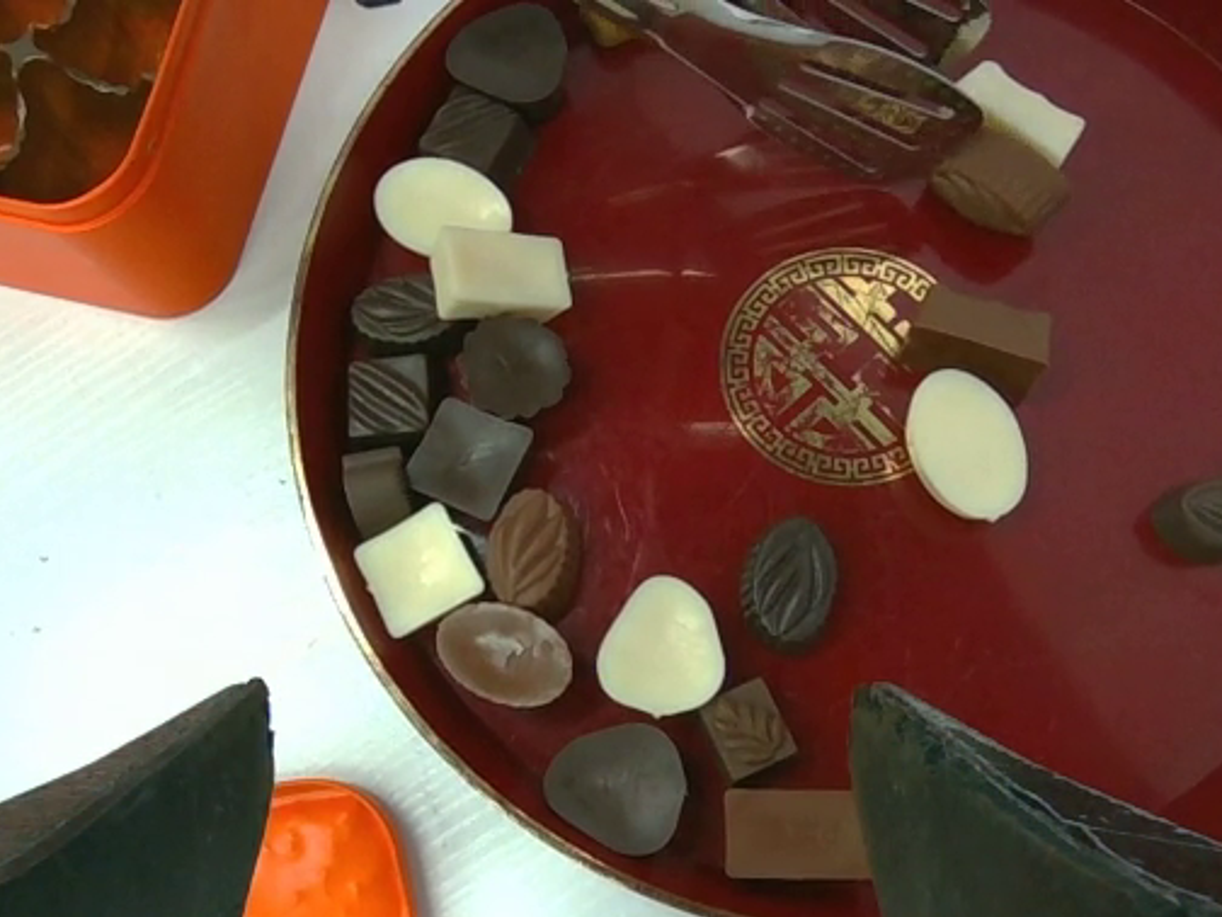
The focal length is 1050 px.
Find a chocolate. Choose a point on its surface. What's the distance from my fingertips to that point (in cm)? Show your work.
Where the fingertips would meet: at (555, 703), depth ~ 15.0 cm
Chocolate: at (619, 775), depth ~ 25.6 cm
Forward = object depth - fingertip depth = 25.6 - 15.0 = 10.6 cm
Right of the fingertips ~ 1.4 cm
Down from the fingertips ~ 3.0 cm
Straight-line distance = sqrt(forward**2 + right**2 + down**2) = sqrt(10.6**2 + 1.4**2 + 3.0**2) = 11.1 cm
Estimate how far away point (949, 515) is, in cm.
27.8
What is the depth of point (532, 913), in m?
0.273
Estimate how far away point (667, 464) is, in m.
0.287
